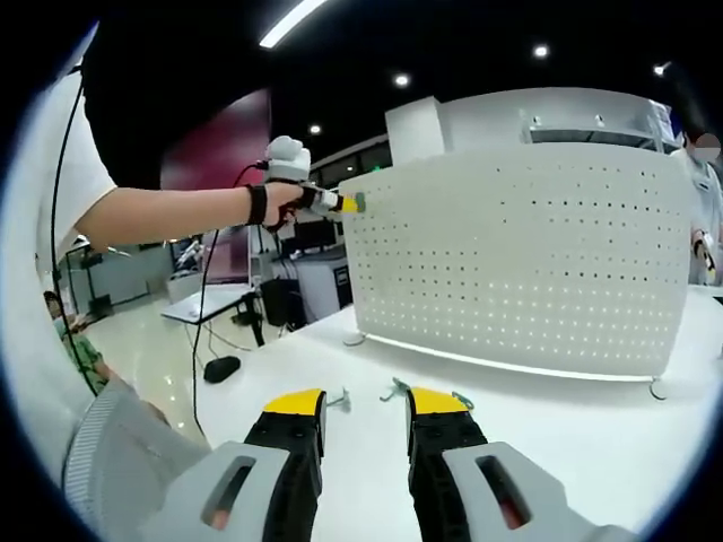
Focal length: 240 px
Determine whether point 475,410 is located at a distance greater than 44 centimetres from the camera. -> nope
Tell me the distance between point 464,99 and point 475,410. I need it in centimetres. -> approximately 319 centimetres
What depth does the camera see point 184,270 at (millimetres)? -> approximately 3449 millimetres
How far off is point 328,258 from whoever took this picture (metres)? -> approximately 2.59 metres
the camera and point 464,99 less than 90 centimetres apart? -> nope
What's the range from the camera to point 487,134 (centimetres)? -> approximately 211 centimetres
